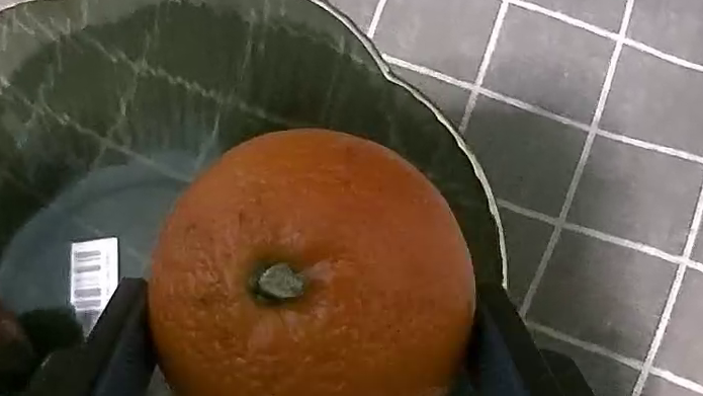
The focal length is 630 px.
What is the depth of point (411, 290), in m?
0.093
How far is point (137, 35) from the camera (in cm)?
22.7
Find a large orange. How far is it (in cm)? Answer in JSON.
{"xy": [311, 270], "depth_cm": 9.2}
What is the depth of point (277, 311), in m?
0.091
